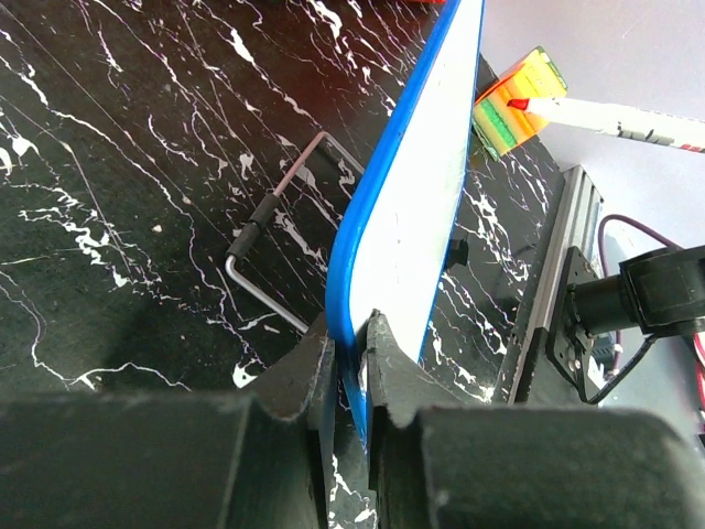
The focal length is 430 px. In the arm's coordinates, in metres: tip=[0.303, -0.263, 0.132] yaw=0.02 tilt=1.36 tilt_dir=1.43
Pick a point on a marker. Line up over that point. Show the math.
Marker: pixel (613, 120)
Spot straight below the gripper: (348, 324)
Gap right in the picture ≈ 0.047 m
Gap up in the picture ≈ 0.059 m
Picture right, in the arm's axes = (cos(yaw), sin(yaw)) = (cos(0.02), sin(0.02)) = (1.000, 0.020)
Picture up, in the arm's axes = (-sin(yaw), cos(yaw)) = (-0.020, 1.000)
Move = gap right × picture right + gap up × picture up = 0.047 × (1.000, 0.020) + 0.059 × (-0.020, 1.000) = (0.046, 0.060) m
New position = tip + move = (0.303, -0.263) + (0.046, 0.060) = (0.349, -0.203) m
Length of the move = √(0.046² + 0.060²) = 0.076 m
Lined up before moving (within 0.02 m)? 0.076 ≥ 0.02, so no
